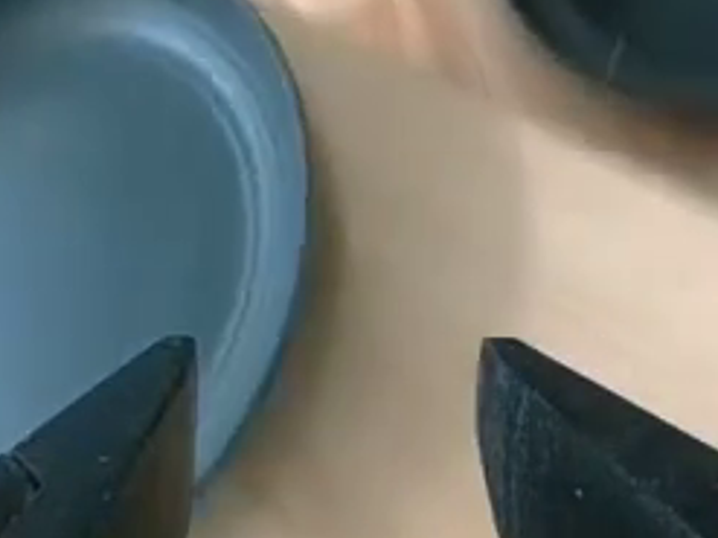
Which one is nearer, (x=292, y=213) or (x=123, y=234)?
(x=292, y=213)

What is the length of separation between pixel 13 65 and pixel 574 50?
231mm

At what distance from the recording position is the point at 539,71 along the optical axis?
1.369 ft

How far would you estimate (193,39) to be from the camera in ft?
0.836

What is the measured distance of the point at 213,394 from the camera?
0.726 feet

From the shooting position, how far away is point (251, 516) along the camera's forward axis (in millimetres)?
243

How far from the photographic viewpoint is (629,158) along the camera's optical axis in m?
0.393

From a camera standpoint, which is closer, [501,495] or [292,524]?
[501,495]

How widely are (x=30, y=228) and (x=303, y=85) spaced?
0.295ft

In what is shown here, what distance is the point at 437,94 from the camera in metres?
0.261

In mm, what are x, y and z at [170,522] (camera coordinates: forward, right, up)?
(85, -17, -23)

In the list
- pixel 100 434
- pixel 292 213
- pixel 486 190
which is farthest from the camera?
pixel 486 190

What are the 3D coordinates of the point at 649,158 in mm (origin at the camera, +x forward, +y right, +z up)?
(390, 116, 45)

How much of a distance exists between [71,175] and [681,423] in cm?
17.2

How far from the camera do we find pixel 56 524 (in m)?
0.062

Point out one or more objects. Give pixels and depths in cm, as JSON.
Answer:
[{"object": "plate", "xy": [27, 228], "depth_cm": 26.5}]

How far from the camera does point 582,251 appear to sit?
23.7cm
